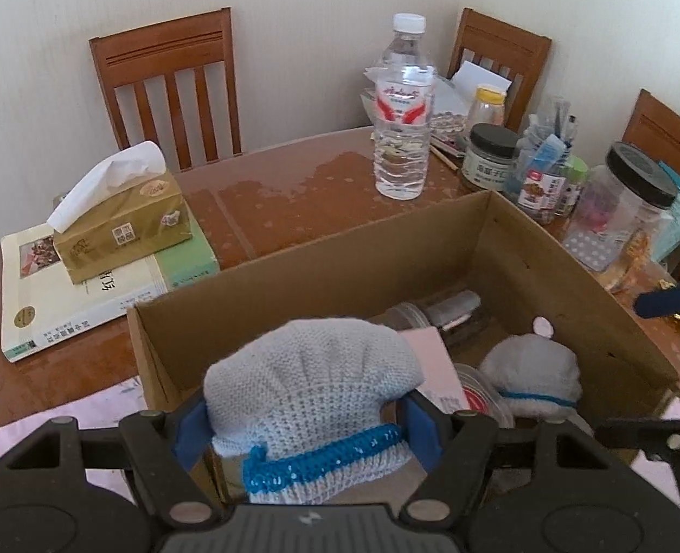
How distant is the spot at x=431, y=16 from the spot at x=346, y=114, in centimeters? Number only.
Answer: 51
Who's farther from the camera here, the spot at x=431, y=16 or the spot at x=98, y=337?
Answer: spot at x=431, y=16
Could you estimate how far the spot at x=126, y=251 is from the camera, in centimeters? Number only.
Answer: 34
